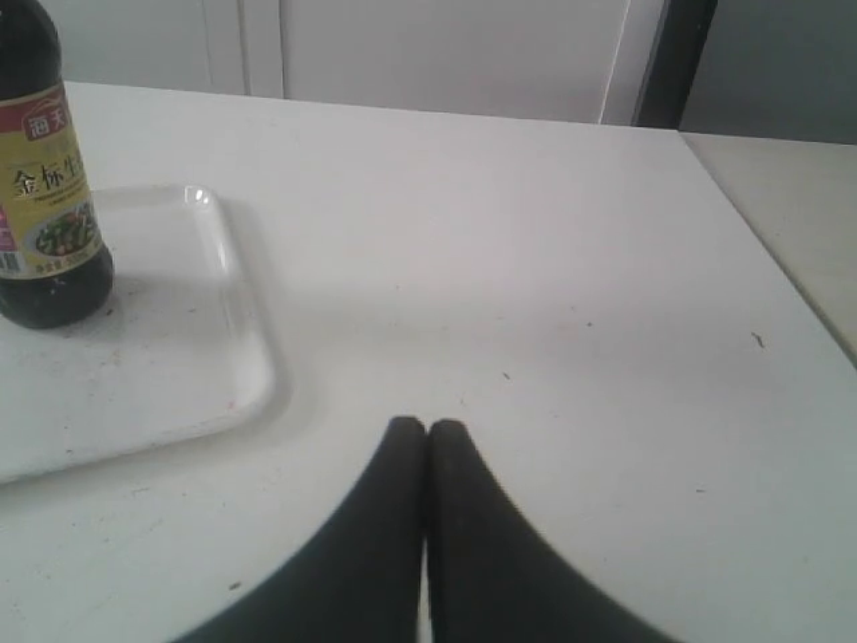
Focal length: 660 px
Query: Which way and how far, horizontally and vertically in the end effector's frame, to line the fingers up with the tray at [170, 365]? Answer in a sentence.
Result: Move the gripper 136 millimeters to the left and 90 millimeters down.
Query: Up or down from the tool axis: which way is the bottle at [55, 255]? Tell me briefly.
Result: Move the gripper down.
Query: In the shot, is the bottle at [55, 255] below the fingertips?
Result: No.
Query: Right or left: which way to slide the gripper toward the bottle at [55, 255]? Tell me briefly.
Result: From what I can see, left.
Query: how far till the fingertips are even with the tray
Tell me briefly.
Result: 225 millimeters more.
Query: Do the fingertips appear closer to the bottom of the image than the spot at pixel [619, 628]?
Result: No.
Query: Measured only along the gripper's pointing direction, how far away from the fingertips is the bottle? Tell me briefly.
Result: Approximately 235 millimeters.
